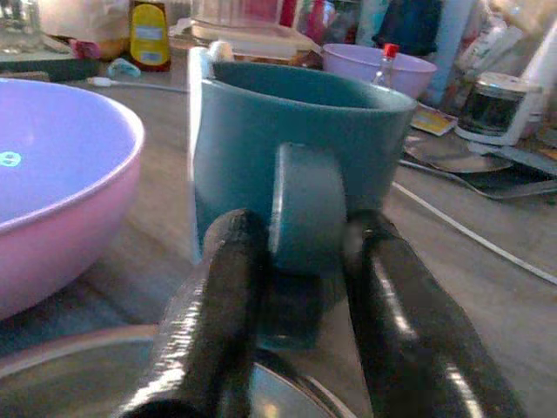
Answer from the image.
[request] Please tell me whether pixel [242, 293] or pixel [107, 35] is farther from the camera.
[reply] I think pixel [107, 35].
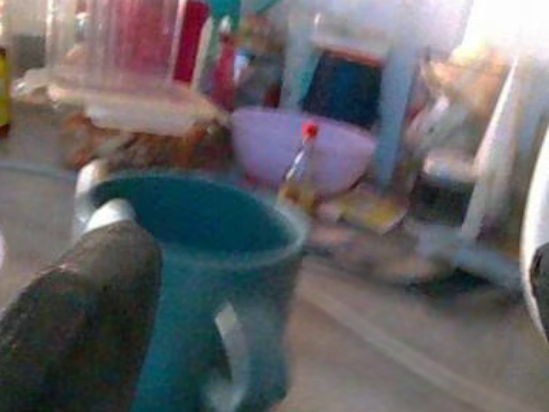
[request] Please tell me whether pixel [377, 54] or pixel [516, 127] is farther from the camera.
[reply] I think pixel [377, 54].
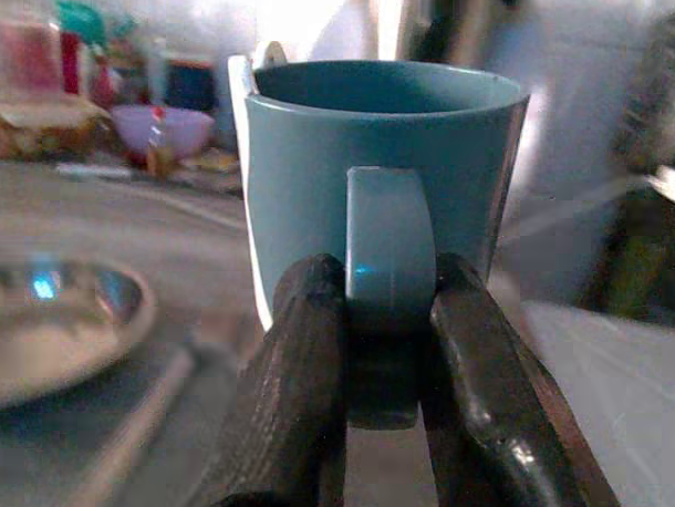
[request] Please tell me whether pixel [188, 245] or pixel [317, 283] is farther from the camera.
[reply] I think pixel [188, 245].
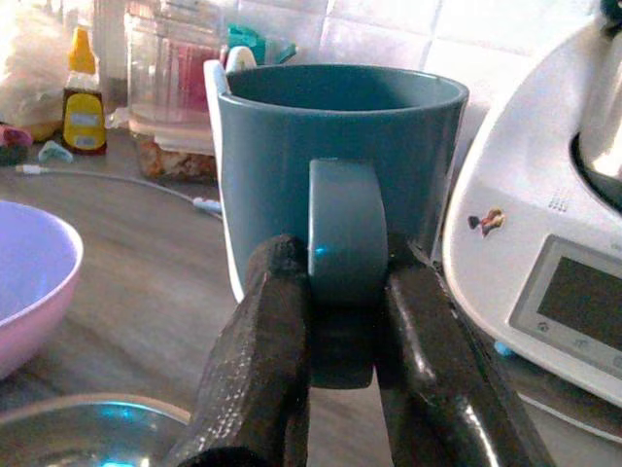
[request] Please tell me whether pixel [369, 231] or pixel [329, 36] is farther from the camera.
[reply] I think pixel [329, 36].
